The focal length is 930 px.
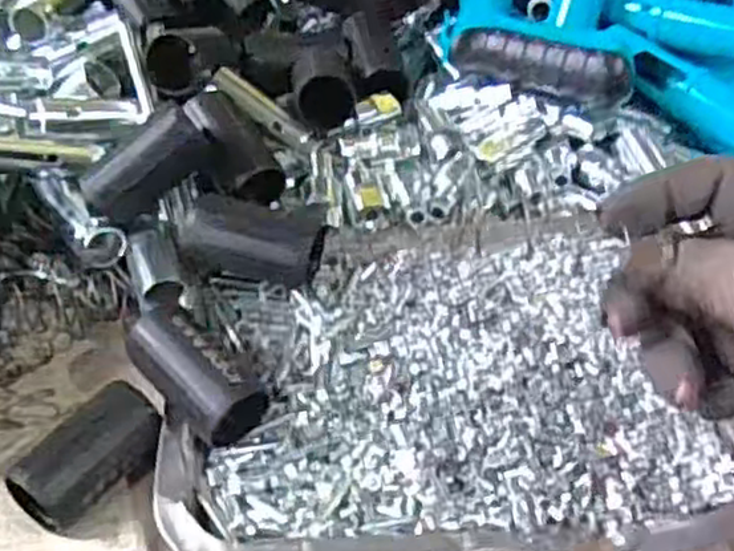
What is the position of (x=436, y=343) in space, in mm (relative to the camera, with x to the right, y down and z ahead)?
(32, 31, 429)

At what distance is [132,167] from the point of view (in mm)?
449

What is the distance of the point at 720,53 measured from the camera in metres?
0.554

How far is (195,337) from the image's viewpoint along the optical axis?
15.42 inches

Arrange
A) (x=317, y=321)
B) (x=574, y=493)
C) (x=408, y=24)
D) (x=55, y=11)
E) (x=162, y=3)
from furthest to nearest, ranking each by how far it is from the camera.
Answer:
(x=408, y=24)
(x=162, y=3)
(x=55, y=11)
(x=317, y=321)
(x=574, y=493)

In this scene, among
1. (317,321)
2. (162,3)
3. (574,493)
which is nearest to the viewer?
(574,493)

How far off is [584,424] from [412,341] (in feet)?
0.285

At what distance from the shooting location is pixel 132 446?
38.7 centimetres

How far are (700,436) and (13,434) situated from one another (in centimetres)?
30.3

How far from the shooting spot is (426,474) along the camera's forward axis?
38.6 cm

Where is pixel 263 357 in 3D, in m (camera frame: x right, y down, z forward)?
(-0.048, 0.038, 0.427)

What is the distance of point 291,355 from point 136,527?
4.03 inches

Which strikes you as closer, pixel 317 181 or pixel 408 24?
pixel 317 181

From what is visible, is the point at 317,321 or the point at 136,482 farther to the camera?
the point at 317,321

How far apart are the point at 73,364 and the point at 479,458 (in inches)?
7.99

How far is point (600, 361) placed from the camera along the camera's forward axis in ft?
1.355

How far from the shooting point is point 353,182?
1.650 feet

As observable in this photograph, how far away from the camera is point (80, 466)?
1.225 ft

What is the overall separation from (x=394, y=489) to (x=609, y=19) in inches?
13.62

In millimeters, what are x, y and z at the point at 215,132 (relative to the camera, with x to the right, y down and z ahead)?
(-78, -74, 481)

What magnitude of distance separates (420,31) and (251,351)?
0.936ft

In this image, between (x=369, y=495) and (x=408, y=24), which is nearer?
(x=369, y=495)

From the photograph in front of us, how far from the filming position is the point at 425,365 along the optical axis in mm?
417
